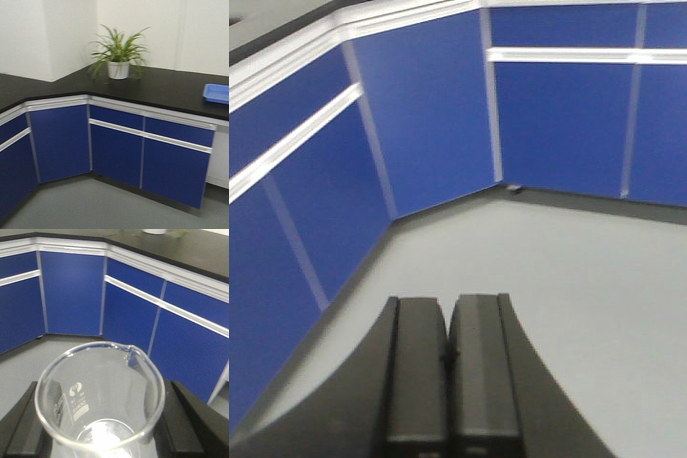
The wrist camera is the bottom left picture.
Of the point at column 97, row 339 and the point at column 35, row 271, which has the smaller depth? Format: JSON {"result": "point at column 35, row 271"}
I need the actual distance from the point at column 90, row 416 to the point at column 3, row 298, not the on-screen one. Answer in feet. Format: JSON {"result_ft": 4.3}
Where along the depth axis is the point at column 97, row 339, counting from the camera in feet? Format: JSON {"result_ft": 5.7}
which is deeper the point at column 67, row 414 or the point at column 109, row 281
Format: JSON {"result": "point at column 109, row 281"}
